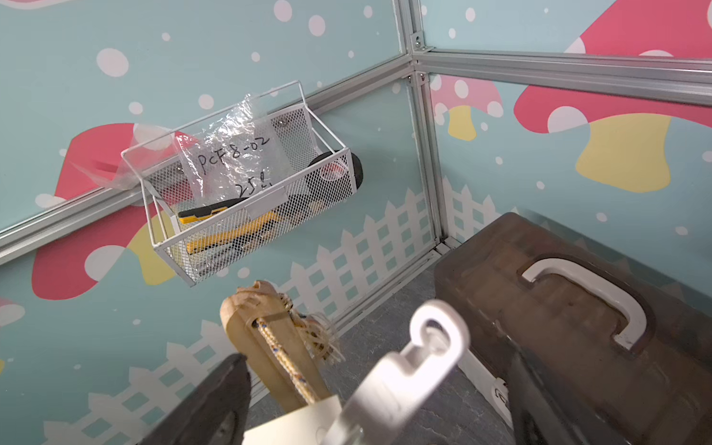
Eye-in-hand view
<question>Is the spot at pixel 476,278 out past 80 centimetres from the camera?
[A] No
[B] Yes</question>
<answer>[A] No</answer>
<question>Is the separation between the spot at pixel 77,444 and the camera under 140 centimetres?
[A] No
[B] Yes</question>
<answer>[B] Yes</answer>
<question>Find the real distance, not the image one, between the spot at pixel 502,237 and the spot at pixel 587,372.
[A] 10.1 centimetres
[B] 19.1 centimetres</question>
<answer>[B] 19.1 centimetres</answer>
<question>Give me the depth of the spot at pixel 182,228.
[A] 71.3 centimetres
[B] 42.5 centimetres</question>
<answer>[B] 42.5 centimetres</answer>
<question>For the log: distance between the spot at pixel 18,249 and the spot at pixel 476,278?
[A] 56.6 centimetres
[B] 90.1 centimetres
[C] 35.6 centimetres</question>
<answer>[A] 56.6 centimetres</answer>
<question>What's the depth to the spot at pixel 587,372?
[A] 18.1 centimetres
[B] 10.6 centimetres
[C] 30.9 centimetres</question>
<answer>[C] 30.9 centimetres</answer>
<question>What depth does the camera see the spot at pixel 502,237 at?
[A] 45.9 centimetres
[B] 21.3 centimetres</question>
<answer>[A] 45.9 centimetres</answer>
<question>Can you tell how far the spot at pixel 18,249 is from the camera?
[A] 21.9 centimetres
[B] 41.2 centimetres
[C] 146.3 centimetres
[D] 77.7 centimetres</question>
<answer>[B] 41.2 centimetres</answer>
